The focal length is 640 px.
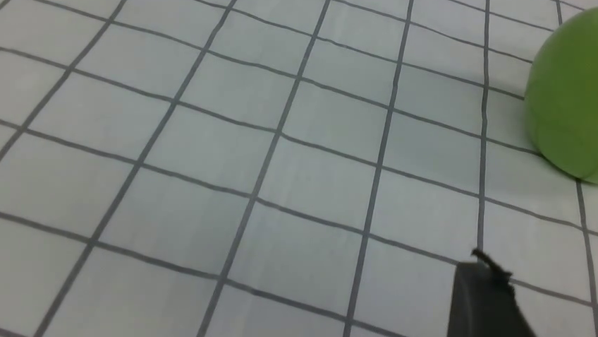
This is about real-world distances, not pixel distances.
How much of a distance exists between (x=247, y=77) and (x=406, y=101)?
3.18 inches

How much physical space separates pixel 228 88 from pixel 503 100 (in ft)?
0.482

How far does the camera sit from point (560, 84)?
28.2 centimetres

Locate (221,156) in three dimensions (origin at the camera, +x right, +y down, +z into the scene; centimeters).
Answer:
(-3.3, -0.5, 27.1)

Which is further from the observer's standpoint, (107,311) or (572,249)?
(572,249)

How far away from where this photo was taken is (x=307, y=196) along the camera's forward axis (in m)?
0.266

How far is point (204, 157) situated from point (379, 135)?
0.085 meters

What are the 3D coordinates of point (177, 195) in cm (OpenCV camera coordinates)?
(-4.8, 1.1, 25.3)

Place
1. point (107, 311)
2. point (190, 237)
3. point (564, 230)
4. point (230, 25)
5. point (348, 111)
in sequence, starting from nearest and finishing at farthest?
point (107, 311), point (190, 237), point (564, 230), point (348, 111), point (230, 25)

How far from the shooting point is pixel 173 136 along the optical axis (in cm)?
27.3

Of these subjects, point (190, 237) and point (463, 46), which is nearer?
point (190, 237)

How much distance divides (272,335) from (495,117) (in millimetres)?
172

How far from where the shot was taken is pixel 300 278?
0.240 metres

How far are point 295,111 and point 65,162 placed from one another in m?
0.104

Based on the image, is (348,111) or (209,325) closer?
(209,325)

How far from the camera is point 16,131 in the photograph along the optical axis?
0.258 meters

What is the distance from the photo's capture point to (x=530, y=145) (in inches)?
12.44

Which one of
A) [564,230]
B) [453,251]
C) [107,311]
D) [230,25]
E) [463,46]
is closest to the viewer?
[107,311]

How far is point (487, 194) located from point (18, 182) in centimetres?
19.6

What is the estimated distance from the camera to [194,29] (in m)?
0.323

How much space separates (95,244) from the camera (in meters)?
0.232

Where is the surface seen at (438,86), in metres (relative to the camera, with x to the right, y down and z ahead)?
(0.073, -0.043, 0.334)

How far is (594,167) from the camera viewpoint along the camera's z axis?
0.287 m
